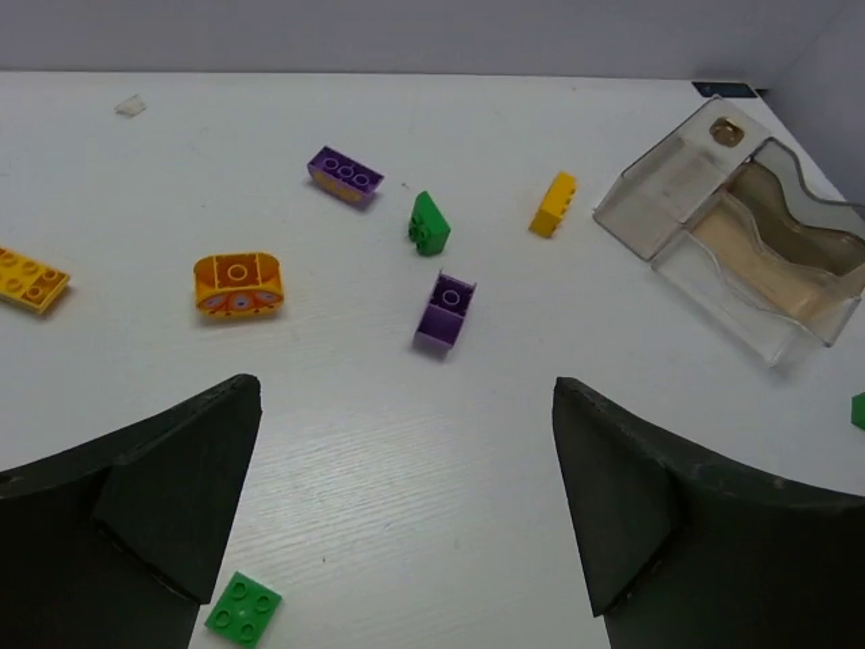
Would a 30 inches advance of the TCP along its approach vector fall short of the purple lego located at (334,172)?
[1] Yes
[2] No
[2] No
How far is the purple lego located at (334,172) displaced sideways from the gripper fingers?
[1] 3.1 inches to the right
[2] 3.1 inches to the left
[2] 3.1 inches to the left
do i go right to grab the green lego located at (241,614)?
[1] No
[2] Yes
[1] No
